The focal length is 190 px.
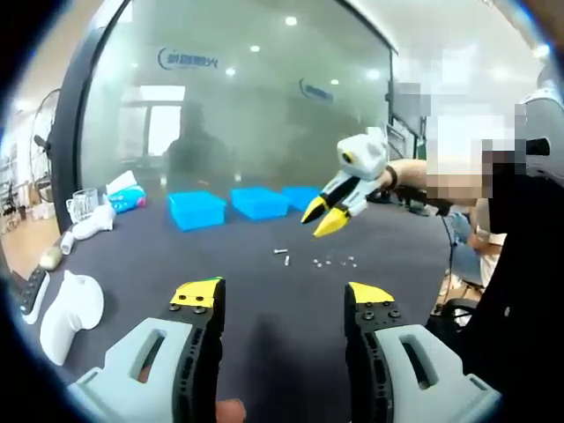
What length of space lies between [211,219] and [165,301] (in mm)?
247

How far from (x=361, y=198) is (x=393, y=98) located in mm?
739

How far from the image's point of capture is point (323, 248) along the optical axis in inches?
13.53

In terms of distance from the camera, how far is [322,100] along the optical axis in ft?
2.80

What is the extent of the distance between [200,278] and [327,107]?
0.97 meters

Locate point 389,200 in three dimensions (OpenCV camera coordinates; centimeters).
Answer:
(50.4, -2.3, 82.9)

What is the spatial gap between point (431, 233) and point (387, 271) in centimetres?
32.9

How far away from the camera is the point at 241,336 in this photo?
0.14 meters

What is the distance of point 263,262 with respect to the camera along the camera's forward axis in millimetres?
281

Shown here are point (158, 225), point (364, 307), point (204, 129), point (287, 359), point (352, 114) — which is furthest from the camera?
point (352, 114)

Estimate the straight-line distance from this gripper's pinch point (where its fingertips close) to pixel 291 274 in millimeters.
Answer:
139

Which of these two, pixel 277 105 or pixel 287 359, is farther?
pixel 277 105

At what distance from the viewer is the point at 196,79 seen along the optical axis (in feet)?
1.65

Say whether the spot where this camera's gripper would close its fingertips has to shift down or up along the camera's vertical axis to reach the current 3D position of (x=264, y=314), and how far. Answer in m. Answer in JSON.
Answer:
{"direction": "down", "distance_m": 0.067}

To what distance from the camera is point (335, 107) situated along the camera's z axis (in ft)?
3.00

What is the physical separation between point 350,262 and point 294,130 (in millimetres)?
683

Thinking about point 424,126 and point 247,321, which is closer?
point 247,321

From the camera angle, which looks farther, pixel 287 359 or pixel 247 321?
pixel 247 321

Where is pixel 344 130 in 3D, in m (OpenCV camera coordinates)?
(0.334, -0.435, 1.001)

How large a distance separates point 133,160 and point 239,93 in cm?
46.4

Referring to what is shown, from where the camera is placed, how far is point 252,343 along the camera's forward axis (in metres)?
0.14

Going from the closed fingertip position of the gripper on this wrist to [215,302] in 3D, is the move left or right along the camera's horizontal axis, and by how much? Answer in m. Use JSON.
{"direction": "left", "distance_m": 0.034}

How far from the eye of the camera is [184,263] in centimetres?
24.5

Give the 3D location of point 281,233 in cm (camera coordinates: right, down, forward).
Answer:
(-1.2, 6.0, 39.9)

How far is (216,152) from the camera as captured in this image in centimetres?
63.7

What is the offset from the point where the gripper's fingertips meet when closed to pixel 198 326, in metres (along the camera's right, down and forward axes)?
(-0.034, 0.000, -0.065)

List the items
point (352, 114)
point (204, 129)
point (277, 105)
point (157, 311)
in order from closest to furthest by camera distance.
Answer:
point (157, 311) < point (204, 129) < point (277, 105) < point (352, 114)
